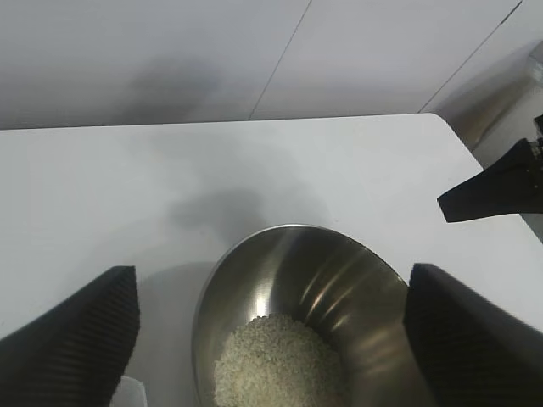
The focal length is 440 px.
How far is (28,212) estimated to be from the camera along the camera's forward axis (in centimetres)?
40.6

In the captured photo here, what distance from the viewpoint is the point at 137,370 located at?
363 mm

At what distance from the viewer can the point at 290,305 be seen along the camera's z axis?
43.6 centimetres

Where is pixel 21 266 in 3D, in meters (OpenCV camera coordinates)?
(-0.217, 0.064, 0.375)

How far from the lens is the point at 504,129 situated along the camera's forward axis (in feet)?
3.49

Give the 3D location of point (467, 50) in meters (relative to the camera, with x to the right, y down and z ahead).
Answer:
(0.362, -0.270, 0.841)

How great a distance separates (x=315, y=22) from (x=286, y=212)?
0.885 ft

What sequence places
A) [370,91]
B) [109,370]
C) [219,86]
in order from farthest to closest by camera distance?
[370,91] > [219,86] > [109,370]

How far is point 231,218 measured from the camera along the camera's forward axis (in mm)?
500

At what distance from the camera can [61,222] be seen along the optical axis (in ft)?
1.35

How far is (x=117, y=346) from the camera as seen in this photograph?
108 mm

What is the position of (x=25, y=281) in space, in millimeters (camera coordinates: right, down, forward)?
(-211, 75, 369)

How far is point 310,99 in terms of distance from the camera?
29.96 inches

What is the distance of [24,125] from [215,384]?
37.8cm

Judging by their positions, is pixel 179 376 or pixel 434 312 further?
pixel 179 376

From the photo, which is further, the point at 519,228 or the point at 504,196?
the point at 519,228

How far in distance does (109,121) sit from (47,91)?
0.307 feet

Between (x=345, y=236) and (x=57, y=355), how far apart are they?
0.34m

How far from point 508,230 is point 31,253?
0.69 metres

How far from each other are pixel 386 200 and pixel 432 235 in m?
0.08

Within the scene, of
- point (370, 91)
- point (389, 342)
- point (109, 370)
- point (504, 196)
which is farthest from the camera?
point (370, 91)

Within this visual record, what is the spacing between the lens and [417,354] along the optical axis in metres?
0.12

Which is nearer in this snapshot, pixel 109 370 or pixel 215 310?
pixel 109 370
